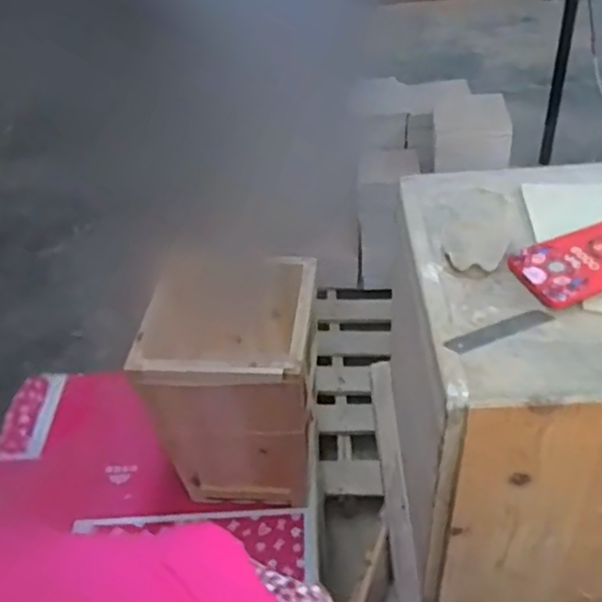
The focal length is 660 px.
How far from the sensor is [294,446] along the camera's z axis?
1045 millimetres

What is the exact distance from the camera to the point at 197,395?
965 millimetres

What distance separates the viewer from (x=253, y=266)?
42.98 inches

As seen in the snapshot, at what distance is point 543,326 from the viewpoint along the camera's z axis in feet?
1.890

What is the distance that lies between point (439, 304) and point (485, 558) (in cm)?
27.1

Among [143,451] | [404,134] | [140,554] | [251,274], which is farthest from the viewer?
[404,134]

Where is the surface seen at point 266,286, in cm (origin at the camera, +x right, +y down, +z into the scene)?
(-5.7, -2.5, 111.4)

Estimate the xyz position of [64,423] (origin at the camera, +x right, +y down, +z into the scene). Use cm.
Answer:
(-47.6, 24.5, 135.8)

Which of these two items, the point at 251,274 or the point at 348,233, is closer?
the point at 251,274

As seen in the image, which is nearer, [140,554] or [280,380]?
[140,554]

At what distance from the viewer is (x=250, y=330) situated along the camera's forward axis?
1.129 metres

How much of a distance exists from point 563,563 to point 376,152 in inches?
51.96

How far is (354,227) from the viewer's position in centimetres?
190.8

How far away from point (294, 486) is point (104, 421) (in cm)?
46.3

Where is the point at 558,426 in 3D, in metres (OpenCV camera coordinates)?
(0.205, 0.100, 0.520)

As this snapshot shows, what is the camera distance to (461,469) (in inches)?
22.29

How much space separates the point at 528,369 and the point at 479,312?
0.072m

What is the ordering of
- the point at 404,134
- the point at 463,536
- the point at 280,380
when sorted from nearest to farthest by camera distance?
the point at 463,536 < the point at 280,380 < the point at 404,134

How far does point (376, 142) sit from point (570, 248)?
4.064 ft

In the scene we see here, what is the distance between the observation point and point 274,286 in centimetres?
111.5

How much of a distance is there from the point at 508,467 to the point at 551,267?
0.188 m

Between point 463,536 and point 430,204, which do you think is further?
point 430,204

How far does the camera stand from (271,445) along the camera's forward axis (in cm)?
104.4
